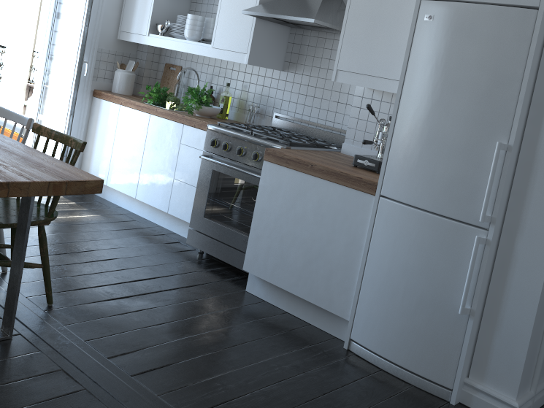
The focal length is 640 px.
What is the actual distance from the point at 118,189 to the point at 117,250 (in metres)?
1.09

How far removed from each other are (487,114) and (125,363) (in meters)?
1.90

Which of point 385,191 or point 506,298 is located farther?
point 385,191

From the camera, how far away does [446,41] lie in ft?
9.59

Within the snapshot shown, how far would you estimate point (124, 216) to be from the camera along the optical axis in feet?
16.6

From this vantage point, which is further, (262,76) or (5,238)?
(262,76)

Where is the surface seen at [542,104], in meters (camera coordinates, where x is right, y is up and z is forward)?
(1.18, 0.43, 2.74)

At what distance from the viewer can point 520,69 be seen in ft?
8.93

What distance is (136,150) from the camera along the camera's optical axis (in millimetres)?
5046

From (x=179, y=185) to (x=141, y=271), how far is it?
953mm

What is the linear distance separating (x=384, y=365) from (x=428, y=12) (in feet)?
5.66

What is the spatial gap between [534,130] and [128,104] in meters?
3.30

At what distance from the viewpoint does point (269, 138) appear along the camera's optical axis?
4.25 meters

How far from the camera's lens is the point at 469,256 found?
115 inches

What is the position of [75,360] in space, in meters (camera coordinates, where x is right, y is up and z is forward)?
(-0.81, -0.63, 2.76)

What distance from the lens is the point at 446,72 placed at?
293 cm

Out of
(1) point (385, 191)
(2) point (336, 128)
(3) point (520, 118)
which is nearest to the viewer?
(3) point (520, 118)

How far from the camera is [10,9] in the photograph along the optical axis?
1284 cm

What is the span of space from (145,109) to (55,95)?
452 inches

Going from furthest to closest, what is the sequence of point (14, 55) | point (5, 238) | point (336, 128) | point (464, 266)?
point (14, 55)
point (336, 128)
point (5, 238)
point (464, 266)

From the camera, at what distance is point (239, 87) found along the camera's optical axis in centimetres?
500

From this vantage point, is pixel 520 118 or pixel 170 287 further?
pixel 170 287

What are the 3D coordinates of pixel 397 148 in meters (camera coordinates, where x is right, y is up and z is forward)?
(0.62, 0.27, 3.14)
